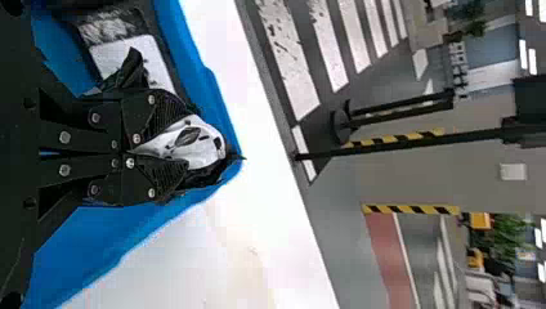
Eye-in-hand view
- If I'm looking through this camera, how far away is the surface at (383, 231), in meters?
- roughly 3.176 meters
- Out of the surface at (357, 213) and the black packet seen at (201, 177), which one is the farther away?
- the surface at (357, 213)
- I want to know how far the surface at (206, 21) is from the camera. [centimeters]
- roughly 40.3 centimeters
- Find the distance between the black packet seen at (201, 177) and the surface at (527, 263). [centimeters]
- roughly 1198.2 centimeters
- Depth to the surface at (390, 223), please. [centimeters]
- roughly 343.1 centimeters
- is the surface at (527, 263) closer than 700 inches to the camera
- yep
